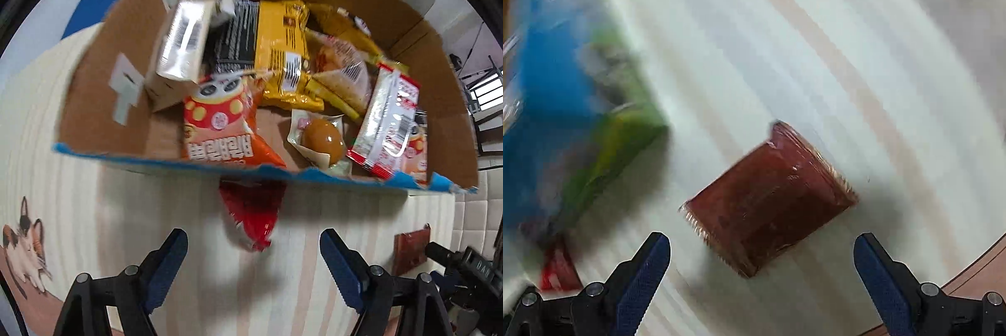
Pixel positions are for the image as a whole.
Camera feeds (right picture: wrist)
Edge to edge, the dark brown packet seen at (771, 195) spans 6 centimeters.
